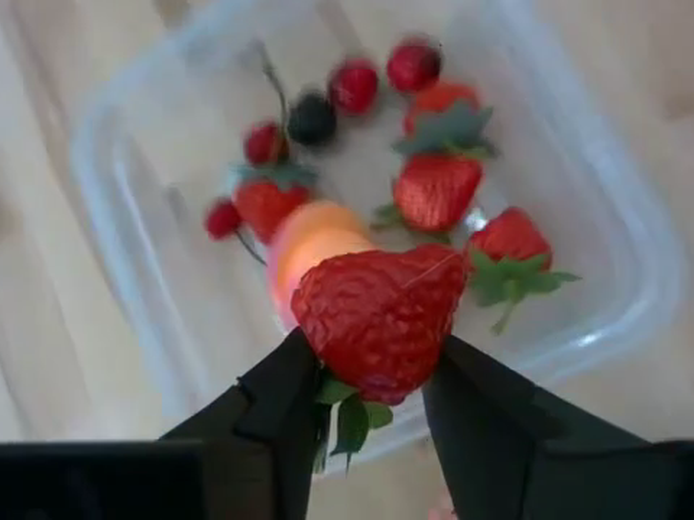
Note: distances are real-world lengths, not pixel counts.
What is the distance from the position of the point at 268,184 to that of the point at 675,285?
0.592 ft

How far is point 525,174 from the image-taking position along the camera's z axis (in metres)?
0.22

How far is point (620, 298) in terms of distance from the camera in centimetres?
20.3

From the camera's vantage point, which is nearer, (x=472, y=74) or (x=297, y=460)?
(x=297, y=460)

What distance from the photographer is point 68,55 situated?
27.2cm

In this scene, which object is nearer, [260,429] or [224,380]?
[260,429]

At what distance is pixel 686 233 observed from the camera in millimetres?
201

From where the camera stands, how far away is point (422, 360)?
0.281ft

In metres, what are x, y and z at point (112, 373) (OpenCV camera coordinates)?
(-0.133, 0.064, 0.257)

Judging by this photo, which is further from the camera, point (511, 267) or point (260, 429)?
point (511, 267)

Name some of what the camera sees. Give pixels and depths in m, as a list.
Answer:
- strawberry [379,318]: 0.085 m
- tupperware [613,247]: 0.206 m

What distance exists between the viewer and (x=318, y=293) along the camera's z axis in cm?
9.3

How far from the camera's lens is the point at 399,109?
225 millimetres

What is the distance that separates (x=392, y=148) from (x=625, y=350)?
0.13 meters

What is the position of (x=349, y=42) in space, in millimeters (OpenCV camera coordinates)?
(1, -109, 235)

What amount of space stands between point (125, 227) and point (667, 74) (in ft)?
0.91

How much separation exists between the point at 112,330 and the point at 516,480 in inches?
9.92

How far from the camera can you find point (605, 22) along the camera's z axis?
8.42 inches
